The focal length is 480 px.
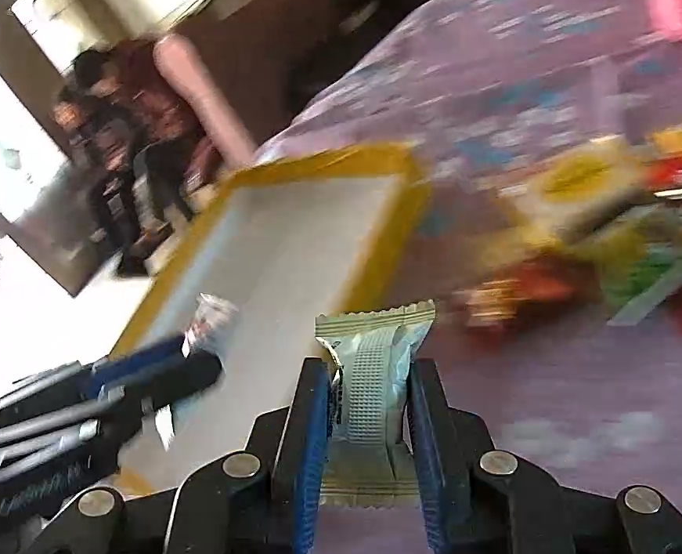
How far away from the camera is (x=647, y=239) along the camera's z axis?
0.21 m

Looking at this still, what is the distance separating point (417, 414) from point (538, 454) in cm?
14.4

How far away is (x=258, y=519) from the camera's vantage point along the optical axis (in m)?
0.07

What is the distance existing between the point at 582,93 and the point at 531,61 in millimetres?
113

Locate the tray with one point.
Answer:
[391, 172]

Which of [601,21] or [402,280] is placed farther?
[601,21]

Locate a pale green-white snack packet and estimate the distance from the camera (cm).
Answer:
(374, 376), 11.4 cm

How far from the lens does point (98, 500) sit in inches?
2.70

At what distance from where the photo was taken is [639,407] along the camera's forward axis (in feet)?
0.63

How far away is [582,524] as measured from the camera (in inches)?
2.54

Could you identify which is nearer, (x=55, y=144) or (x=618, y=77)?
(x=618, y=77)

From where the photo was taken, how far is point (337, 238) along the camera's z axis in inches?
15.55

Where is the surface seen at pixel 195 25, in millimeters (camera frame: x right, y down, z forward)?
(-440, -734, 1241)

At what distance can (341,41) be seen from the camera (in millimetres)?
1507

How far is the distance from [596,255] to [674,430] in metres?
0.10

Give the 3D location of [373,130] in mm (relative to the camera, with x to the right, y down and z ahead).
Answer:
(31, -140, 448)

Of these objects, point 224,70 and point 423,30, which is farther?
point 224,70

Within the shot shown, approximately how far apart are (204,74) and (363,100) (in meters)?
0.98

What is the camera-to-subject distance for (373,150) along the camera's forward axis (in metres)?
0.38
